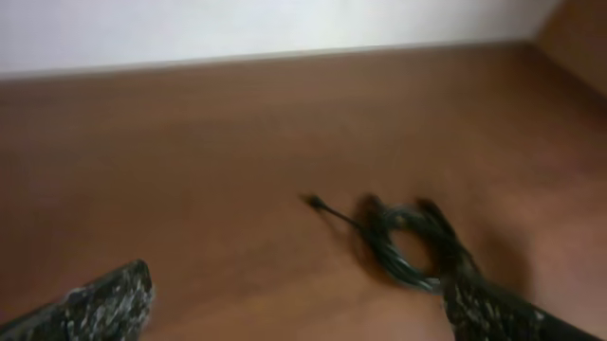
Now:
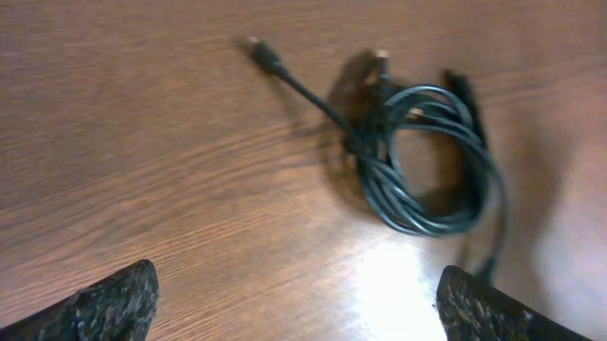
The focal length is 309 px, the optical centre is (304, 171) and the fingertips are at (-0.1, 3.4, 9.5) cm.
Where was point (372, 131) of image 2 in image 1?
[378, 233]
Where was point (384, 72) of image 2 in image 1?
[379, 202]
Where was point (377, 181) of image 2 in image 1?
[387, 258]
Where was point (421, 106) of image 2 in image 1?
[404, 217]
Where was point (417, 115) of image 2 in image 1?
[404, 223]
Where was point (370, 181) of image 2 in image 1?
[383, 259]
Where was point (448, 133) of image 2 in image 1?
[424, 231]
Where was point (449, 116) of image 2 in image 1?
[423, 221]
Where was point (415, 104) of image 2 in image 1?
[400, 216]
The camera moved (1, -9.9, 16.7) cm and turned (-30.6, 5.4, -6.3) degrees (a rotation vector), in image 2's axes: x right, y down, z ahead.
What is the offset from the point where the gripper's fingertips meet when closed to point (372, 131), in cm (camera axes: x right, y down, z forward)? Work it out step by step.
Match in image 1: (378, 233)
Lens distortion: small
With the camera's turn undone = (378, 233) rotated by (30.6, -5.4, 6.3) degrees = (351, 70)
Disparity in y = 70 - 131 = -61 px
Pixels from centre = 70 - 171 = -101 px
Depth = (focal length × move down - pixels from centre × move ahead) / disparity = (309 × (-9.9) - (-101) × 16.7) / (-61) = (-3059.1 - (-1686.7)) / (-61) = -1372.4 / (-61) = 22.5 cm
Right of the camera = (x - centre x) × depth / focal length = (372 - 304) × 22.5 / 309 = 5.0 cm
Down from the camera = (y - centre y) × depth / focal length = (131 - 171) × 22.5 / 309 = -2.9 cm
Offset = (right, down, depth) - fingertips = (5.0, -2.9, 22.5) - (-0.1, 3.4, 9.5) = (5.1, -6.3, 13.0) cm
Is that point where the fingertips would close? no
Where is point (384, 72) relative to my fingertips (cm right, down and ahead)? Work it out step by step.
Match in image 1: (379, 202)
Lens distortion: small
With the camera's turn undone = (379, 202) rotated by (30.6, -5.4, 6.3) degrees = (359, 37)
Disparity in y = 37 - 72 = -35 px
Pixels from centre = 37 - 171 = -134 px
Depth = (focal length × move down - pixels from centre × move ahead) / disparity = (309 × (-9.9) - (-134) × 16.7) / (-35) = (-3059.1 - (-2237.8)) / (-35) = -821.3 / (-35) = 23.5 cm
Right of the camera = (x - centre x) × depth / focal length = (384 - 304) × 23.5 / 309 = 6.1 cm
Down from the camera = (y - centre y) × depth / focal length = (72 - 171) × 23.5 / 309 = -7.5 cm
Offset = (right, down, depth) - fingertips = (6.1, -7.5, 23.5) - (-0.1, 3.4, 9.5) = (6.2, -10.9, 14.0) cm
Is that point where the fingertips would close? no
